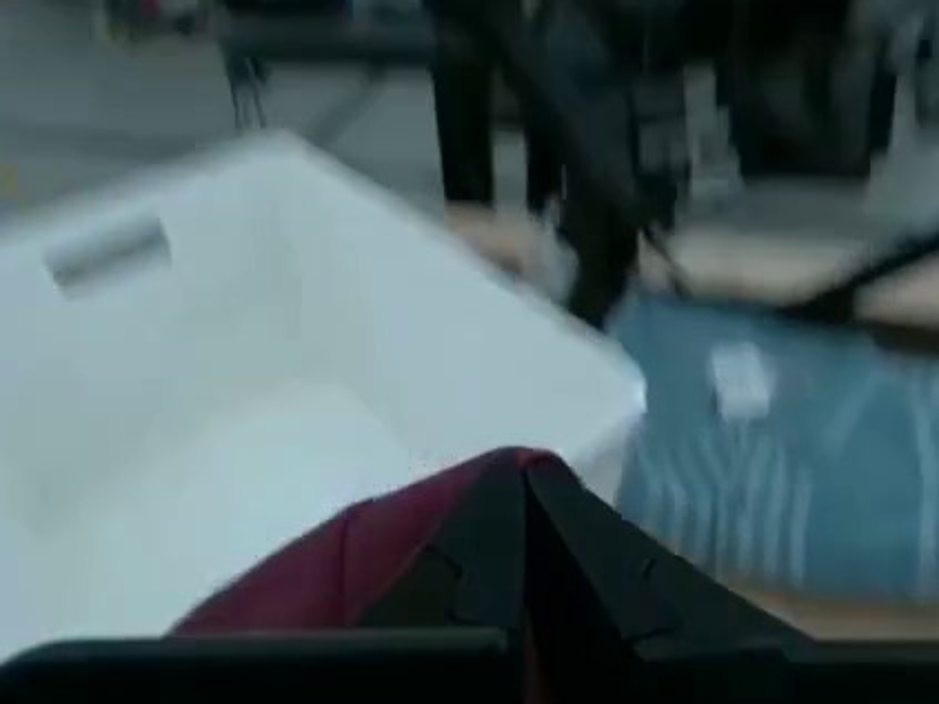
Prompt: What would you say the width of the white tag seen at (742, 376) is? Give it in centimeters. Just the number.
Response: 4.6

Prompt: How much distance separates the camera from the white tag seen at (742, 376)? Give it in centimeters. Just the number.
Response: 55.9

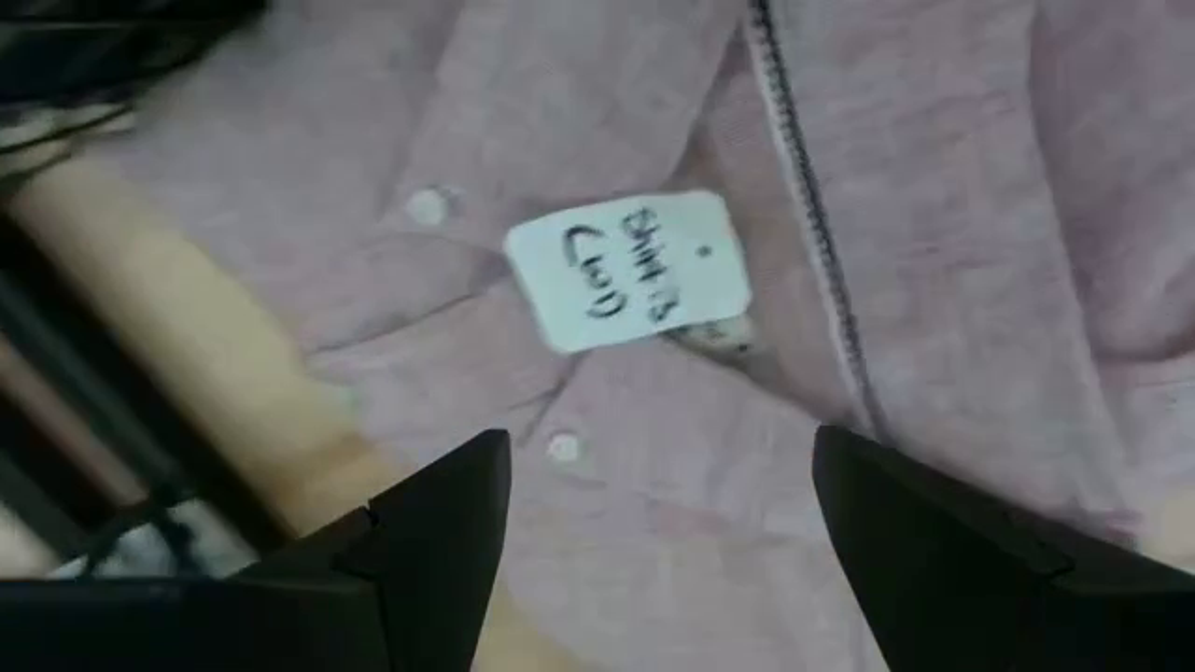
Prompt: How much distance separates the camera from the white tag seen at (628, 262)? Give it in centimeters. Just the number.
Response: 13.2

